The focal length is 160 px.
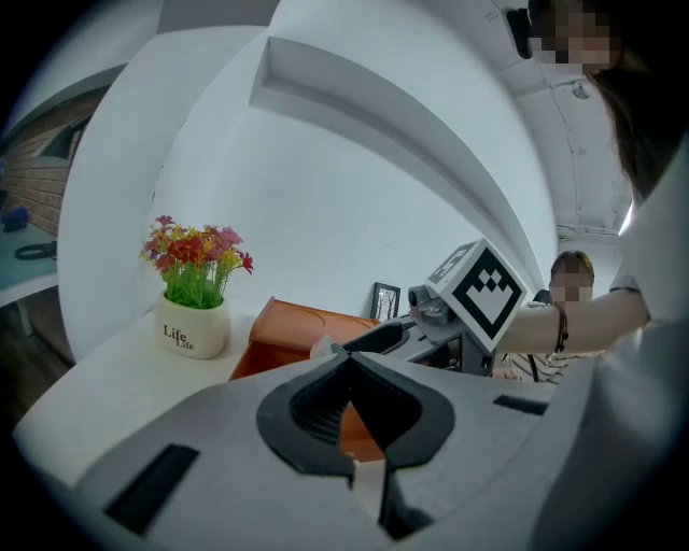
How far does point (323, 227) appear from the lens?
472mm

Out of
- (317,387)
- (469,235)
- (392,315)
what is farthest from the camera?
(469,235)

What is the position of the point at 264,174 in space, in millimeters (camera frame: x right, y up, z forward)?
(-224, 277, 386)

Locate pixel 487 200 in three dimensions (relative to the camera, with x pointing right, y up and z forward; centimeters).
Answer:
(77.6, 40.1, 67.5)

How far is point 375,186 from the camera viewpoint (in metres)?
0.503

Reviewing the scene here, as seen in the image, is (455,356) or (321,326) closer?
(455,356)

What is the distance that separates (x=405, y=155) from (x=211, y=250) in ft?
2.224

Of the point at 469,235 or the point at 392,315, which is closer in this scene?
the point at 392,315

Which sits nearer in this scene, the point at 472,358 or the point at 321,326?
the point at 472,358

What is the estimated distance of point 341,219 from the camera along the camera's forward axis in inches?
19.13

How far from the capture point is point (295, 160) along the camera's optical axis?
1.332 feet

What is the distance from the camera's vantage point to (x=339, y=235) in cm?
49.3

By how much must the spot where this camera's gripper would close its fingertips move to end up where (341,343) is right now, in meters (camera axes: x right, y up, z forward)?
(-0.013, -0.058, 0.137)

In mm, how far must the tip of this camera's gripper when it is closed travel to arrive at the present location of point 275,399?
68

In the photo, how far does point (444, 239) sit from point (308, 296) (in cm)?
62.3

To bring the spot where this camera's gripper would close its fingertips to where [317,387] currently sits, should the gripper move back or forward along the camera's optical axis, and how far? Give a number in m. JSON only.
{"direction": "back", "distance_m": 0.042}

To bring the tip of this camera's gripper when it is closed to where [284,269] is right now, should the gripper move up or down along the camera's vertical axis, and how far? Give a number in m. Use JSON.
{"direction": "up", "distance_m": 0.067}

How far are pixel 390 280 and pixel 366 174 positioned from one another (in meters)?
0.378

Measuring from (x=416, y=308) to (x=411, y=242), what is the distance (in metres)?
0.491

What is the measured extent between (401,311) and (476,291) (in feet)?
1.852

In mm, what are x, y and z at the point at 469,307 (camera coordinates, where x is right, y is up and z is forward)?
(89, -24, 98)

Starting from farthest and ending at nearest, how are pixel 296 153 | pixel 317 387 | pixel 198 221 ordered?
1. pixel 296 153
2. pixel 198 221
3. pixel 317 387

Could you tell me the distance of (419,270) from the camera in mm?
631

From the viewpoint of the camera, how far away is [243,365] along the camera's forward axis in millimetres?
161

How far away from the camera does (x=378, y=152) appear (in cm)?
48.3

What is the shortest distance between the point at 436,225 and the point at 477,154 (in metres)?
0.344

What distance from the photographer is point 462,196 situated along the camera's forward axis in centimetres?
66.2
